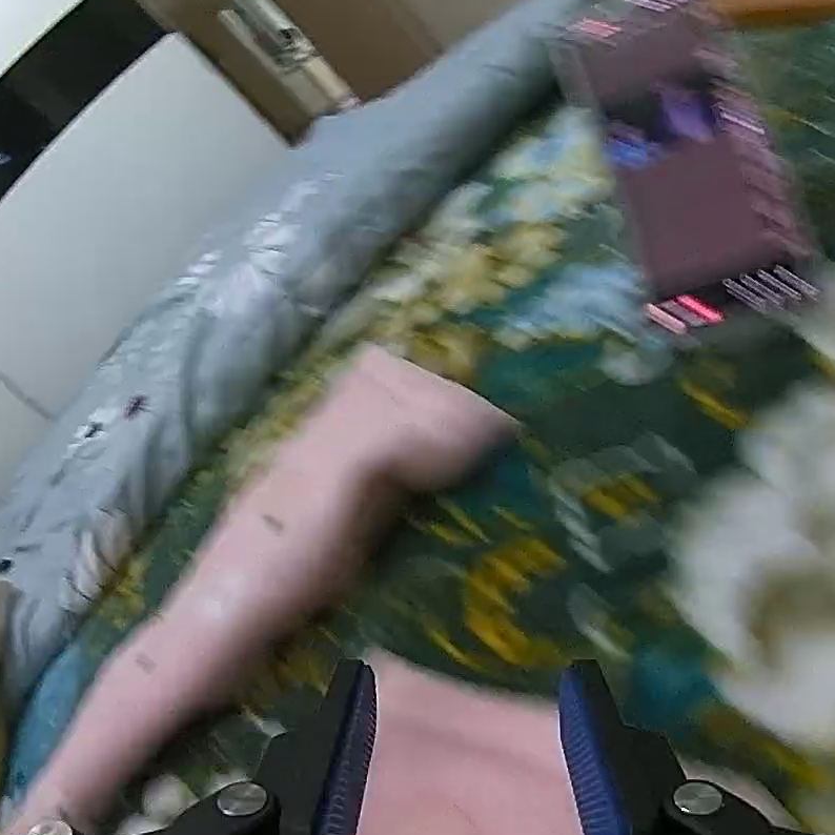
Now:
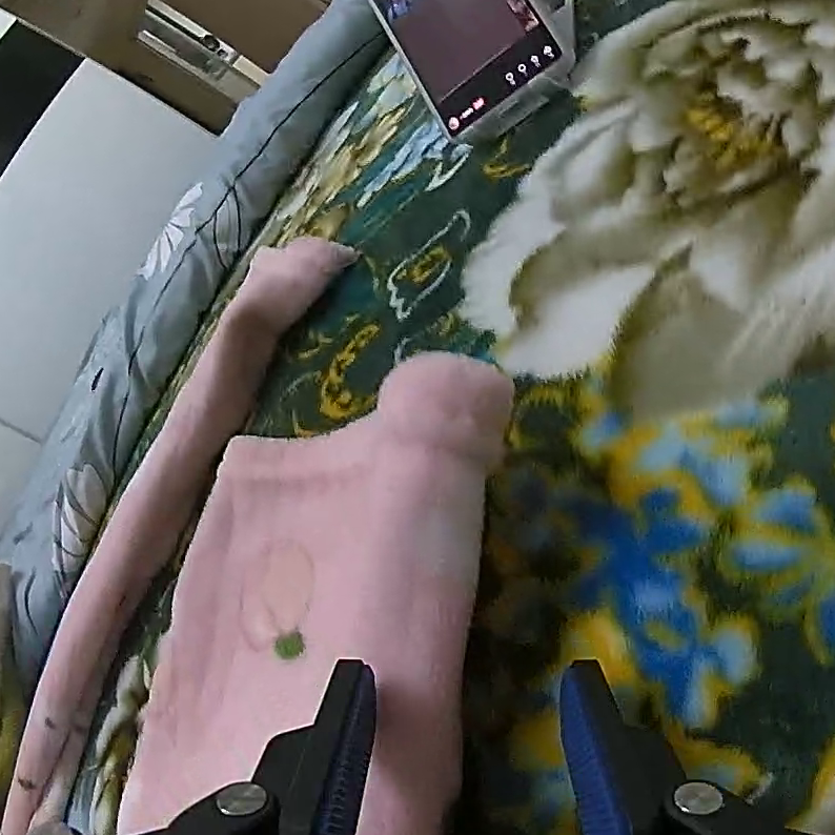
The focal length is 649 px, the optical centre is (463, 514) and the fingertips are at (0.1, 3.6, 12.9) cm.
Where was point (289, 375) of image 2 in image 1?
[419, 550]
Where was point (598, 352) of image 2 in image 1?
[828, 721]
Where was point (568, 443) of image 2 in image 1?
[783, 803]
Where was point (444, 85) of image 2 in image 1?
[662, 263]
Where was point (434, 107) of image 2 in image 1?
[633, 273]
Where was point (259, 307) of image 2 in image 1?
[396, 464]
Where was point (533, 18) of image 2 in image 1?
[774, 227]
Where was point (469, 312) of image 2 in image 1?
[686, 604]
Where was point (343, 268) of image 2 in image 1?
[502, 447]
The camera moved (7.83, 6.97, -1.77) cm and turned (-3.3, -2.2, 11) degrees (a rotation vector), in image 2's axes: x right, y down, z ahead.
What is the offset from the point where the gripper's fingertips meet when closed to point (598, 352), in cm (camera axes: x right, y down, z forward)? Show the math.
Same point in image 1: (828, 721)
Lens distortion: too large to triangulate
Estimated depth ≈ 16.2 cm
Right of the camera ≈ 3.5 cm
Down from the camera ≈ -4.2 cm
From the fingertips = (right, down, depth) - fingertips = (3.5, -4.2, 16.2) - (0.1, 3.6, 12.9) = (3.4, -7.8, 3.3) cm
Between the fingers? no
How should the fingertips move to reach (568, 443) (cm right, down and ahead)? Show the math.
Same point in image 1: (783, 803)
Lens distortion: too large to triangulate
Estimated depth ≈ 15.9 cm
Right of the camera = (x - centre x) * depth / focal length = (568 - 463) * 15.9 / 649 = 2.6 cm
Down from the camera = (y - centre y) * depth / focal length = (443 - 514) * 15.9 / 649 = -1.7 cm
From the fingertips = (right, down, depth) - fingertips = (2.6, -1.7, 15.9) - (0.1, 3.6, 12.9) = (2.5, -5.3, 3.0) cm
Between the fingers? no
